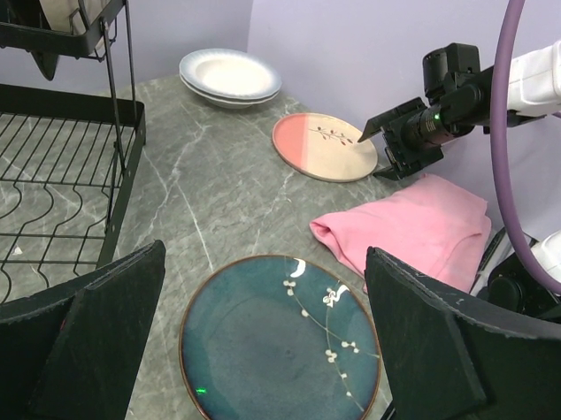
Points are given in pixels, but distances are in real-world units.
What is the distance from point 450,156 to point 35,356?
69.4cm

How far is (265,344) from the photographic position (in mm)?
377

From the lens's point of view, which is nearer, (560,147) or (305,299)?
(305,299)

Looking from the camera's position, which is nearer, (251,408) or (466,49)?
(251,408)

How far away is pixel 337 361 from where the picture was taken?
37.6 centimetres

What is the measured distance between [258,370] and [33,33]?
362mm

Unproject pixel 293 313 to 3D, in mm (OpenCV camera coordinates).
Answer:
(15, 122, 408)

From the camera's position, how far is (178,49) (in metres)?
0.743

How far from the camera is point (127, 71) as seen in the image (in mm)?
688

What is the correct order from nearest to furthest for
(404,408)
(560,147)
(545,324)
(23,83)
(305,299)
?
(545,324) → (404,408) → (305,299) → (560,147) → (23,83)

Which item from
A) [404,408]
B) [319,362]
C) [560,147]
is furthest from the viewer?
[560,147]

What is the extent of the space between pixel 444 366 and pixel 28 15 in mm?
354

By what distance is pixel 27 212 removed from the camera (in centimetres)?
43.8

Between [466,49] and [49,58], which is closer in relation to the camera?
[49,58]

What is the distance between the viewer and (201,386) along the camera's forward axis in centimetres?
31.8

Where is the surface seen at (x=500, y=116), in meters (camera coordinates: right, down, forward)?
(0.170, -0.072, 0.266)

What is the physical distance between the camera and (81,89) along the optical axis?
25.46 inches

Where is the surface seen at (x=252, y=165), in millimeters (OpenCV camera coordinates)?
(-48, -76, 598)

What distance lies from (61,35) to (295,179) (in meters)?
0.390

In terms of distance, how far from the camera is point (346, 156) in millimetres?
669

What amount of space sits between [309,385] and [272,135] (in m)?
0.459

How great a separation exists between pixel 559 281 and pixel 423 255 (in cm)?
20.1

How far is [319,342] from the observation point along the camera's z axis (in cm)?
39.1
